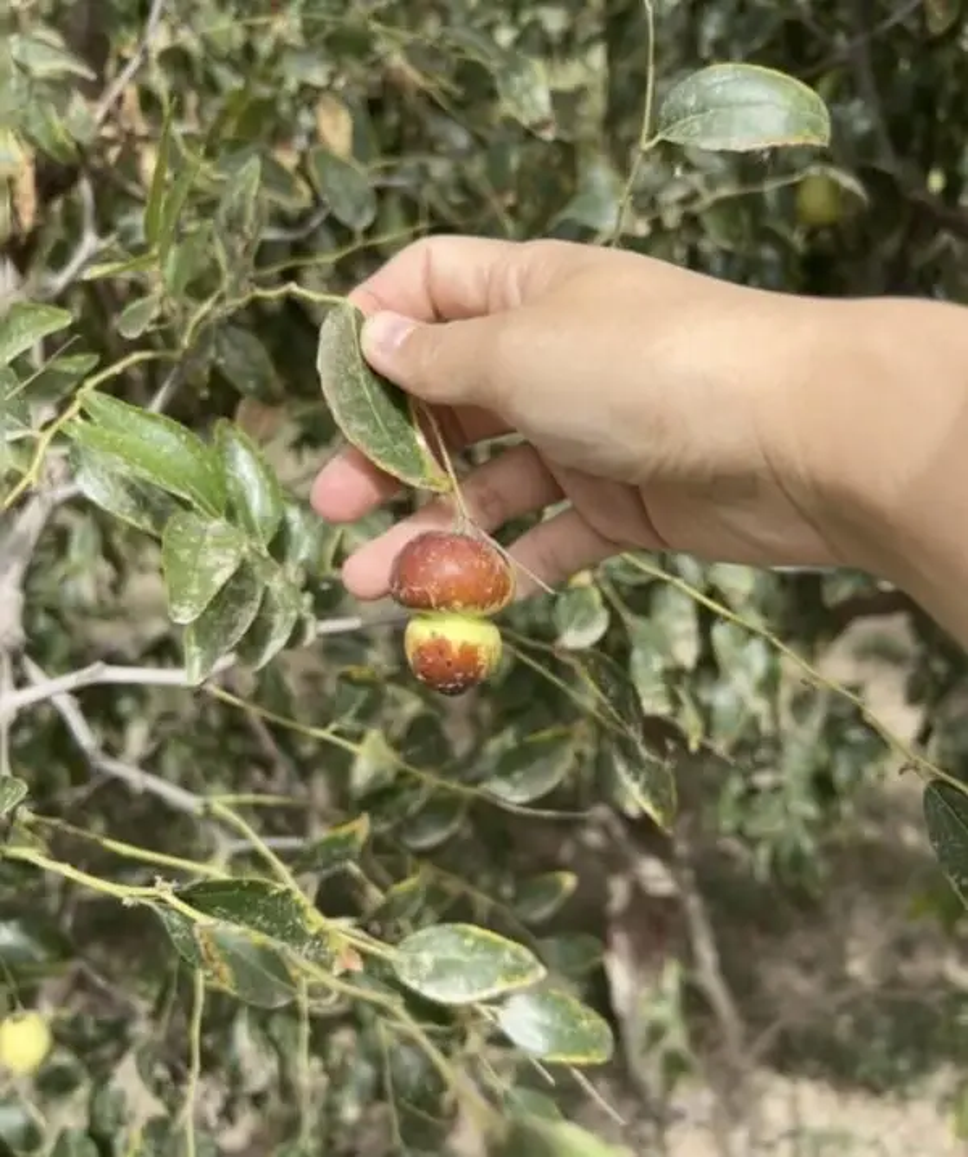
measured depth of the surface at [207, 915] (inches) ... 16.9
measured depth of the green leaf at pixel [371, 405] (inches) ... 18.2
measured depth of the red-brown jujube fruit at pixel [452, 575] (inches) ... 18.1
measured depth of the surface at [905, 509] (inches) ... 17.7
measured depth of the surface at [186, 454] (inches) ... 17.4
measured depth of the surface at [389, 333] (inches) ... 19.2
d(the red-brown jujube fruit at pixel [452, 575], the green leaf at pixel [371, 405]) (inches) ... 1.5
